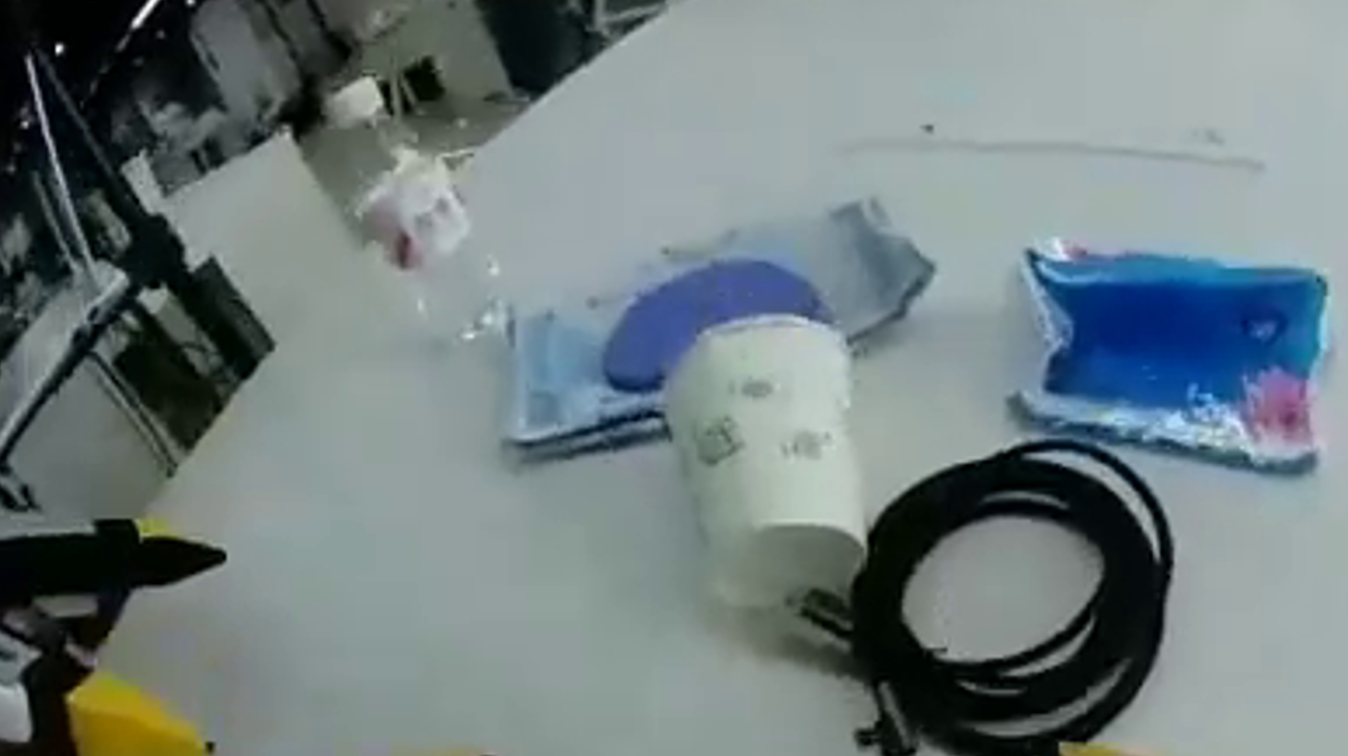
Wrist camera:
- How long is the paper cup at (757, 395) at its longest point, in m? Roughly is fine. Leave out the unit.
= 0.10
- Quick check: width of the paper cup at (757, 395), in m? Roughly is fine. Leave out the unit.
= 0.05
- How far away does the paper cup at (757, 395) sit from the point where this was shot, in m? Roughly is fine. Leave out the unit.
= 0.24
